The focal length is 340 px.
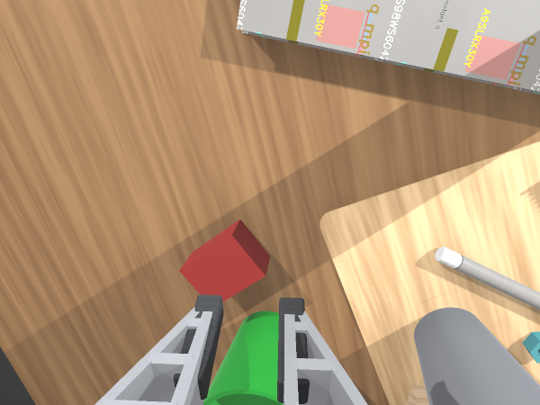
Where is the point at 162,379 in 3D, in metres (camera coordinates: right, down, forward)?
(-0.030, 0.050, 0.096)

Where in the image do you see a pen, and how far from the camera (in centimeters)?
(497, 281), 23.0 centimeters

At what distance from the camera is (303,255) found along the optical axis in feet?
0.833

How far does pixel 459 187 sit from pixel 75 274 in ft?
0.980

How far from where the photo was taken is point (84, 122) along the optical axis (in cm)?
24.0

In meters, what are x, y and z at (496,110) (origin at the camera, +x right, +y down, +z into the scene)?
(0.136, -0.055, 0.207)

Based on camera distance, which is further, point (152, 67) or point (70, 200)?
point (70, 200)

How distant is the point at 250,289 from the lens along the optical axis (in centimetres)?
26.9

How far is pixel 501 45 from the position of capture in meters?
0.180

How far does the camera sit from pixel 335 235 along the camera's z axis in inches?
9.61

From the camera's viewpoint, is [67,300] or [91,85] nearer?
[91,85]

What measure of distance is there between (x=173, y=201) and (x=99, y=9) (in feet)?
0.425

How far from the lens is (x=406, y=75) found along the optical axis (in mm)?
206

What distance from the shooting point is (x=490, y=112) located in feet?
0.682

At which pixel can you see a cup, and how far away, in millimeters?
(474,373), 190 millimeters

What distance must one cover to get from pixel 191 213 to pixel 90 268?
0.103 m

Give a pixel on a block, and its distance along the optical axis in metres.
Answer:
(227, 263), 0.231 metres

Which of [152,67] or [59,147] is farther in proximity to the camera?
[59,147]

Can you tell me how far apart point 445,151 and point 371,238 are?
7.4 cm

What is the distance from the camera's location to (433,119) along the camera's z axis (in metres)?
0.213
